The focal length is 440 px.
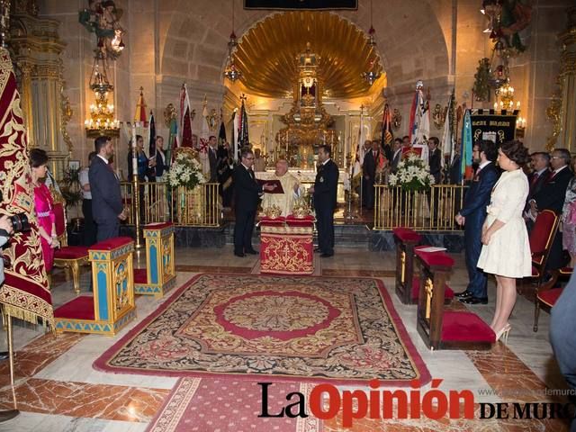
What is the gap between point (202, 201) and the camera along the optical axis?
9.81 meters

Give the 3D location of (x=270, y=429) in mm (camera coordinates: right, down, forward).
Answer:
(-118, 1432, 2959)

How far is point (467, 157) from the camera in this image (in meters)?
8.95

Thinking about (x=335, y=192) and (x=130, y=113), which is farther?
(x=130, y=113)

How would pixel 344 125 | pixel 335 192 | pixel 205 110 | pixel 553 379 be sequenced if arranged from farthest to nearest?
pixel 344 125, pixel 205 110, pixel 335 192, pixel 553 379

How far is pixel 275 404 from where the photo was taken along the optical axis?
129 inches

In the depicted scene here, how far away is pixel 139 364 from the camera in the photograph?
3930 mm

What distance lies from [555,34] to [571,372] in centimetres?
1214

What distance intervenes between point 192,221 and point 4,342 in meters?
5.43

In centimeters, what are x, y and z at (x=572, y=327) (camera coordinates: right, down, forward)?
(92, 36, 144)

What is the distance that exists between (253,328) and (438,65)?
1051cm

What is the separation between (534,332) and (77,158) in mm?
9340

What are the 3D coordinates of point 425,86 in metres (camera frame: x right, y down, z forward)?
(3.95, -3.72, 12.81)

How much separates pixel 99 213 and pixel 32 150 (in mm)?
1206

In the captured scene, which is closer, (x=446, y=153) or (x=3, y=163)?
(x=3, y=163)

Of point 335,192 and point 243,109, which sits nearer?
point 335,192

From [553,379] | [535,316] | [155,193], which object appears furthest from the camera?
[155,193]

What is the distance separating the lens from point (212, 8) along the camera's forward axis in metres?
13.0

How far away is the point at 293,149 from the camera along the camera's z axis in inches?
616

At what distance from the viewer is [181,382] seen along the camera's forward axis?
3.63 m

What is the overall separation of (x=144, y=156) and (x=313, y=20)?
24.9ft

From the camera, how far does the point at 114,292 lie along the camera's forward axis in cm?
468

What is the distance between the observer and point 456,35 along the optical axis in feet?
40.1
